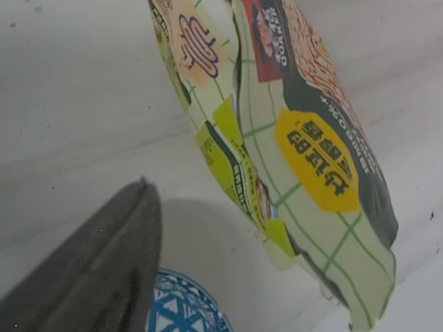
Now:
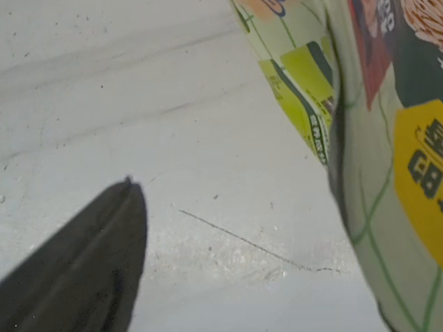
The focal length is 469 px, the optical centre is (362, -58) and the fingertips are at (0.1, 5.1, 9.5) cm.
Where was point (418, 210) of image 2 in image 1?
[291, 156]
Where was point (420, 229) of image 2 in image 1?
[291, 164]
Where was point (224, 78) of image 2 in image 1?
[166, 176]
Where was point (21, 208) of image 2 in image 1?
out of view
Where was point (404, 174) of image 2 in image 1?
[284, 138]
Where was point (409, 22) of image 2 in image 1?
[300, 73]
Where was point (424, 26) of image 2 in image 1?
[314, 80]
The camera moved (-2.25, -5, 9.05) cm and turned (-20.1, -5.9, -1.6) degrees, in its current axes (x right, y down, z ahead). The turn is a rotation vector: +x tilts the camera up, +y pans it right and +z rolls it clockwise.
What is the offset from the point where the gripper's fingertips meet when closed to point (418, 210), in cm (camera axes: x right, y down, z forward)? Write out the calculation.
Match in image 1: (291, 156)
Lens distortion: small
Corrected for the turn = (291, 156) rotated by (20.1, 5.9, 1.6) degrees = (341, -24)
Disparity in y = -24 − 210 = -234 px
Pixels from centre = -24 − (-58) = 34 px
Depth = (focal length × move down − pixels from centre × move ahead) / disparity = (469 × (-5) − 34 × 9.05) / (-234) = (-2345 − 307.7) / (-234) = -2652.7 / (-234) = 11.3 cm
Right of the camera ≈ 1.3 cm
Down from the camera ≈ 6.0 cm
Offset = (right, down, depth) − fingertips = (1.3, 6.0, 11.3) − (0.1, 5.1, 9.5) = (1.2, 0.9, 1.8) cm
Would the fingertips close on that exact spot? maybe
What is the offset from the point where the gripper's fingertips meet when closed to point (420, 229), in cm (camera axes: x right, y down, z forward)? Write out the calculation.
Match in image 1: (291, 164)
Lens distortion: small
Corrected for the turn = (291, 164) rotated by (20.1, 5.9, 1.6) degrees = (341, -18)
Disparity in y = -18 − 229 = -247 px
Pixels from centre = -18 − (-58) = 40 px
Depth = (focal length × move down − pixels from centre × move ahead) / disparity = (469 × (-5) − 40 × 9.05) / (-247) = (-2345 − 362) / (-247) = -2707 / (-247) = 11.0 cm
Right of the camera ≈ 1.4 cm
Down from the camera ≈ 6.3 cm
Offset = (right, down, depth) − fingertips = (1.4, 6.3, 11.0) − (0.1, 5.1, 9.5) = (1.3, 1.2, 1.5) cm
Would the fingertips close on that exact spot? maybe
